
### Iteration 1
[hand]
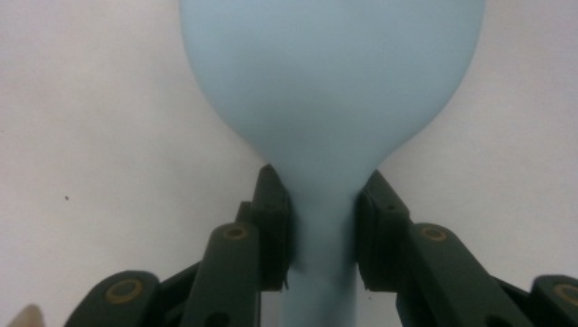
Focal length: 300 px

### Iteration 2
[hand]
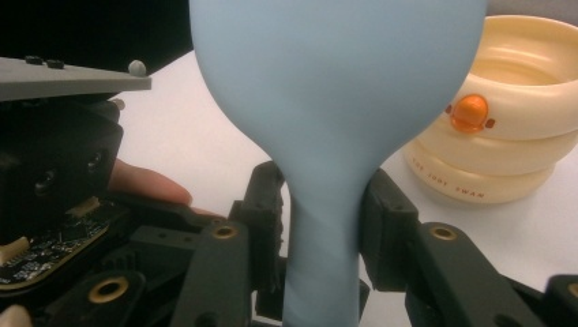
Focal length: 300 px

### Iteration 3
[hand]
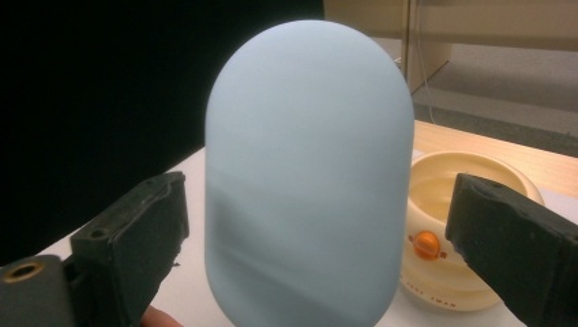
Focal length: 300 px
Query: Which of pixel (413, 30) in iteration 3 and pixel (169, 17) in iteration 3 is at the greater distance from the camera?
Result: Pixel (413, 30) in iteration 3.

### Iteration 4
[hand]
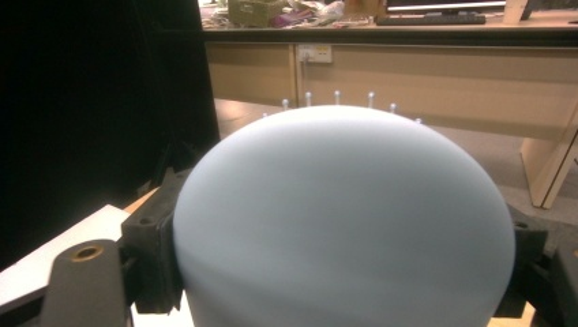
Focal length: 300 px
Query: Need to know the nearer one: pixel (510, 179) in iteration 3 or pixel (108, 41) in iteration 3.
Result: Pixel (510, 179) in iteration 3.
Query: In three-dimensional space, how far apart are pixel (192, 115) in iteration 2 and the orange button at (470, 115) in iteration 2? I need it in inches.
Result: 11.1 in.
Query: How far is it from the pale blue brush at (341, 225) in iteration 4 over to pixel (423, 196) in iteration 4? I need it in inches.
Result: 0.7 in.
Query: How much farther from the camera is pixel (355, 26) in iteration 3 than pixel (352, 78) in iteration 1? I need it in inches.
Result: 67.9 in.
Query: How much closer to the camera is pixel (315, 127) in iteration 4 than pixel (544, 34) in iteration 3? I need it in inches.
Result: 46.5 in.
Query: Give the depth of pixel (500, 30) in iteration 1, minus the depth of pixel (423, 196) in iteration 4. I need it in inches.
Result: 1.5 in.
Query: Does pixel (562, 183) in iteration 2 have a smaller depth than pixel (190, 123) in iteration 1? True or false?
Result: False.
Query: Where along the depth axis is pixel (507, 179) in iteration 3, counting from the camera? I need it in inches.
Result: 8.8 in.
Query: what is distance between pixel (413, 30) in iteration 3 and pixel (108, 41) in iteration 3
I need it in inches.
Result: 57.9 in.
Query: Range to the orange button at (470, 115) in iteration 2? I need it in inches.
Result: 6.3 in.
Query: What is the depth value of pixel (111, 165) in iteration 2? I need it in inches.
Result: 4.6 in.
